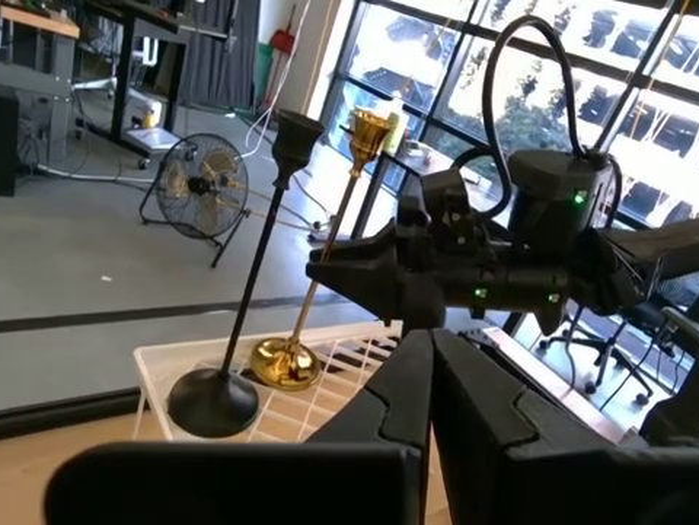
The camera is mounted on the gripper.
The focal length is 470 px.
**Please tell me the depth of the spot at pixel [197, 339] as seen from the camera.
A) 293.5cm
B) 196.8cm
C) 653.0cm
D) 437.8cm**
B) 196.8cm

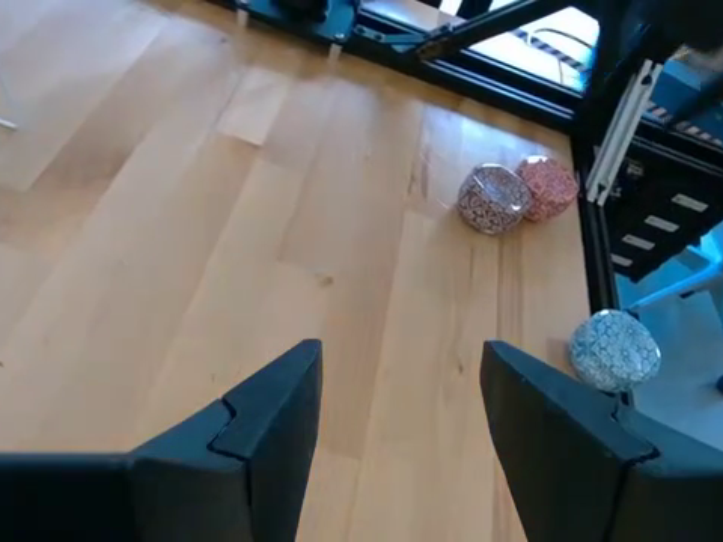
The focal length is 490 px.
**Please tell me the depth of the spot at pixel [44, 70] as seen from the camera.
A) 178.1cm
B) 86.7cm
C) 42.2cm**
C) 42.2cm

